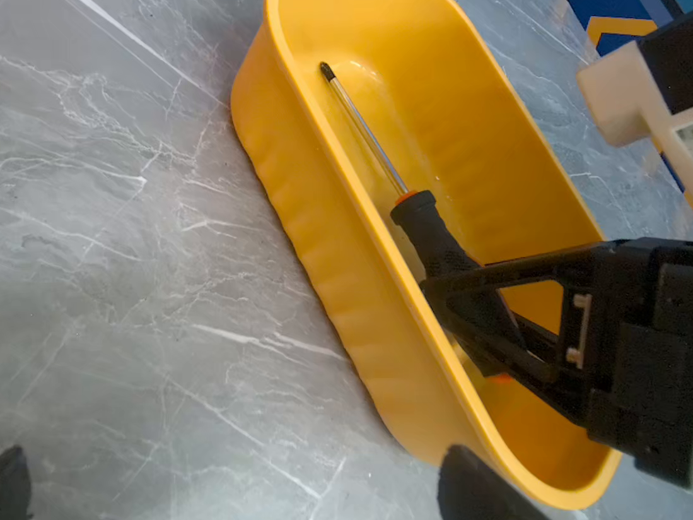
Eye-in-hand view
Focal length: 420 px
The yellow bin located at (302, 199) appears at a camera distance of 0.192 m.
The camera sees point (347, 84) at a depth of 0.285 m.
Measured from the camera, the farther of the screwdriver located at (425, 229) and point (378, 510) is the screwdriver located at (425, 229).
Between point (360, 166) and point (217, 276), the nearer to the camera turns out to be point (217, 276).
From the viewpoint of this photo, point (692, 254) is 0.195 m away.
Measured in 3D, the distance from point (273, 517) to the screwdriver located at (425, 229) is 0.154 m.
